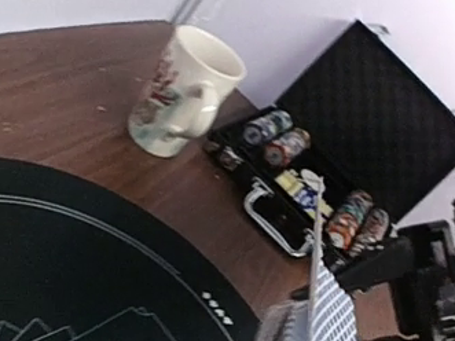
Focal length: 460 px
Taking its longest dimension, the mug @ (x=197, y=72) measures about 15.6 centimetres.
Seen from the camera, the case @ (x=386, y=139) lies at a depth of 76.8 centimetres.
